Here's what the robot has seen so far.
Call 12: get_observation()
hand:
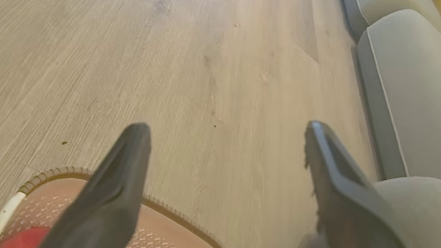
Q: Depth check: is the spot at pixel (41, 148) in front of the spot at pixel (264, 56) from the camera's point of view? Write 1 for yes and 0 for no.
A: 1
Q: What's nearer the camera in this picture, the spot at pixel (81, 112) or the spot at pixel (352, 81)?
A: The spot at pixel (81, 112).
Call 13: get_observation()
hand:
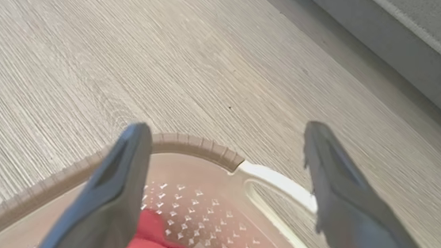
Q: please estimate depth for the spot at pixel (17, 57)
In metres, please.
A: Roughly 0.42 m.
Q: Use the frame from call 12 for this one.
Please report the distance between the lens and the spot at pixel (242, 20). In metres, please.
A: Roughly 1.22 m.
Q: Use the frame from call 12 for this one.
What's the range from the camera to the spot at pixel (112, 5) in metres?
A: Roughly 0.83 m.
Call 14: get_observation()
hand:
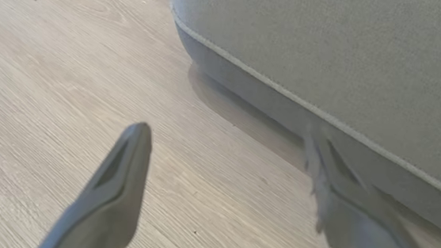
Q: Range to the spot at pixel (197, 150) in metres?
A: Roughly 0.55 m.
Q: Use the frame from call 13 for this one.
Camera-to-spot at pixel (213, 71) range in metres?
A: Roughly 0.47 m.
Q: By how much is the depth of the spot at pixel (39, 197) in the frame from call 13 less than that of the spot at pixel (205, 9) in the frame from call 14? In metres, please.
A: 0.28 m.
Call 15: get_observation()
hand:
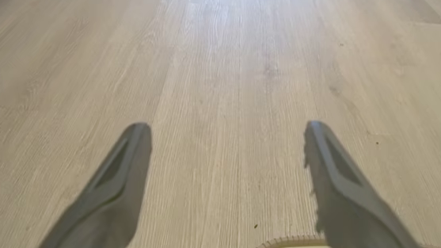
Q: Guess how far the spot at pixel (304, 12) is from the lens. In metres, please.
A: Roughly 1.31 m.
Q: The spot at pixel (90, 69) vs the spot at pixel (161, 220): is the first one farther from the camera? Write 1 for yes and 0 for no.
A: 1
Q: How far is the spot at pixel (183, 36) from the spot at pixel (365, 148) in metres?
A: Roughly 0.61 m.
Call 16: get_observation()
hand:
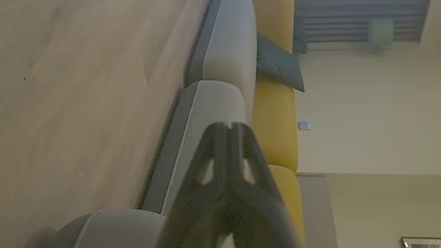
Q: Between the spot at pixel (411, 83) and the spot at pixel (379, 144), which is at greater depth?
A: The spot at pixel (411, 83).
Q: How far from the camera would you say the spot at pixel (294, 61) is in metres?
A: Roughly 3.22 m.
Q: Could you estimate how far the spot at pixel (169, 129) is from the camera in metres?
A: Roughly 1.78 m.
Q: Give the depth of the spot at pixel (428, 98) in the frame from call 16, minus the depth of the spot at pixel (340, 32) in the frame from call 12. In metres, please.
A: 1.49 m.
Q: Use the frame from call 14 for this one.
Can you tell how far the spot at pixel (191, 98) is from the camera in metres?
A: Roughly 0.61 m.
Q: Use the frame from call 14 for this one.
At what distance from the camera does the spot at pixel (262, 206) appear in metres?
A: Roughly 0.50 m.
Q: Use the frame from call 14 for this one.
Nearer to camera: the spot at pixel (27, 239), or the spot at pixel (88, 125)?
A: The spot at pixel (27, 239).
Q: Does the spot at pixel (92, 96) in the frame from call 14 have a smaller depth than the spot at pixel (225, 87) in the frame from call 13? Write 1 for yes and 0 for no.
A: 0
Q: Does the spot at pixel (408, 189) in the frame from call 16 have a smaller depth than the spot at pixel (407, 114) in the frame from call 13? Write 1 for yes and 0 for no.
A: 0
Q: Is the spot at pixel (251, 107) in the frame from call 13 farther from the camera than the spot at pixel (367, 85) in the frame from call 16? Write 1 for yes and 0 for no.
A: 0
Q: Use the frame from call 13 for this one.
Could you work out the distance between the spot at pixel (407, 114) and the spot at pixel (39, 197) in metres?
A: Roughly 0.44 m.
